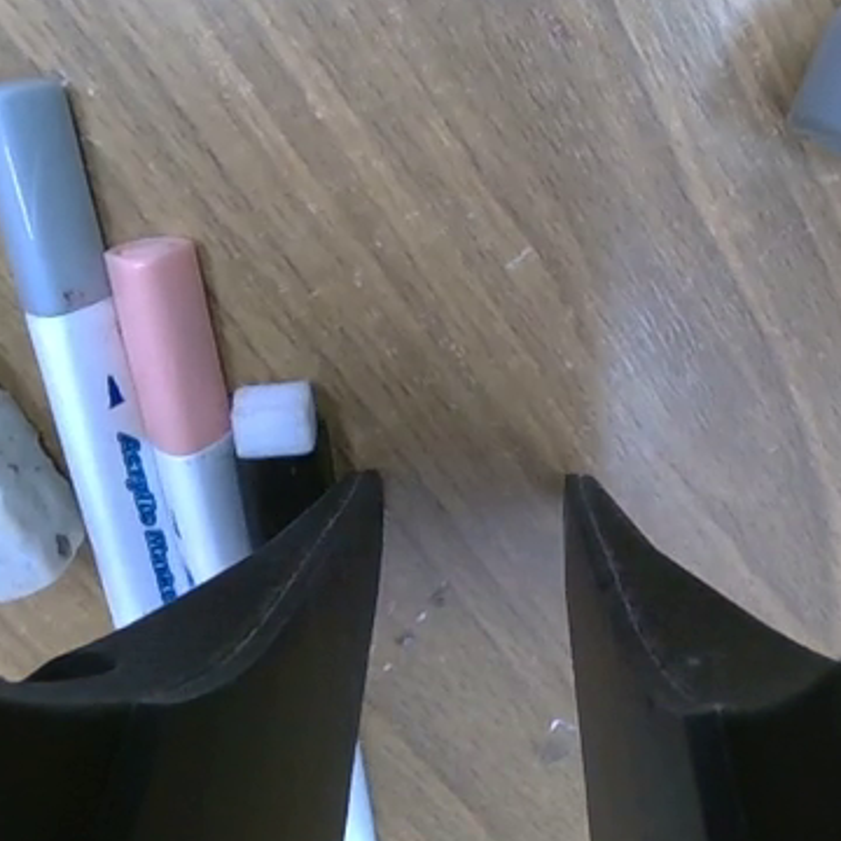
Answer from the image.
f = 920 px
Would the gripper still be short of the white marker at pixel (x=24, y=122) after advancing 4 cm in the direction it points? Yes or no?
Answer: No.
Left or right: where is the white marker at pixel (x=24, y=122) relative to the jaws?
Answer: Left.
